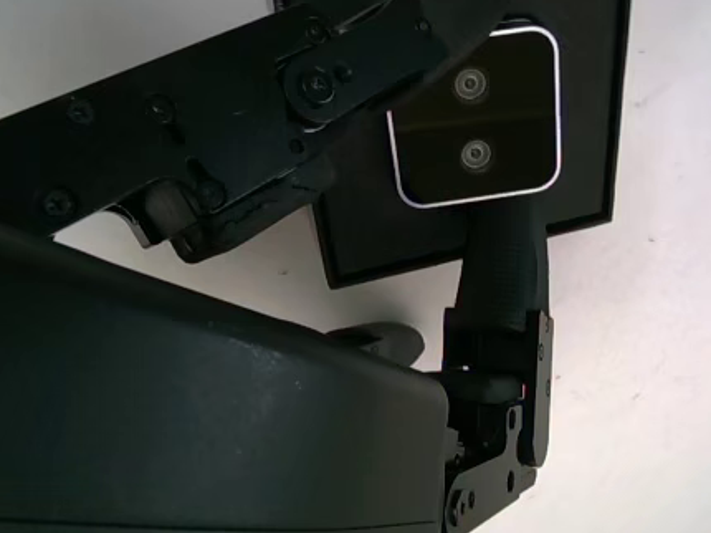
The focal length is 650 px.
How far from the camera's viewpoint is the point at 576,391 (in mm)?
269

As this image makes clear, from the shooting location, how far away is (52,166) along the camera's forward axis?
0.245ft

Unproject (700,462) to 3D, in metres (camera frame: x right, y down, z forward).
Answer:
(0.169, 0.096, 0.315)

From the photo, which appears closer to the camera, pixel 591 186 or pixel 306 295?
pixel 591 186

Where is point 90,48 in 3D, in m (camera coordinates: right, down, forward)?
(-0.067, -0.055, 0.164)

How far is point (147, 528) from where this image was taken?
6.1 cm

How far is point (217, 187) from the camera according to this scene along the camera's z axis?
8.5cm

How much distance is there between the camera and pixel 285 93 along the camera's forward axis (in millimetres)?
87

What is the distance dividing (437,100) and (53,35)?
0.10 m

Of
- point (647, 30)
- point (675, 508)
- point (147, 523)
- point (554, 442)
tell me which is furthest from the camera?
point (675, 508)

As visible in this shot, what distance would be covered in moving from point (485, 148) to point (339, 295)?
8.6 centimetres

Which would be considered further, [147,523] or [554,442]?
[554,442]

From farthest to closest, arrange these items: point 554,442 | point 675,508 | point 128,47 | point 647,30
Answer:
point 675,508, point 554,442, point 647,30, point 128,47

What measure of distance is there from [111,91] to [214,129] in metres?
0.01

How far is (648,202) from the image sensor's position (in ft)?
0.74

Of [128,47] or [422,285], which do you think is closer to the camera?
[128,47]

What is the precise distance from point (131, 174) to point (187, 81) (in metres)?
0.01

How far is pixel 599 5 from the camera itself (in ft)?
0.47

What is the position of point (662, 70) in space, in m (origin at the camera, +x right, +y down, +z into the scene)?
(0.099, -0.063, 0.198)

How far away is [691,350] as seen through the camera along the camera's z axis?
0.27 metres

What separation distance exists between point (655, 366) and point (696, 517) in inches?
4.88

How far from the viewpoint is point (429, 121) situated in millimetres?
144

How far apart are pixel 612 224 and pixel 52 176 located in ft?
0.65
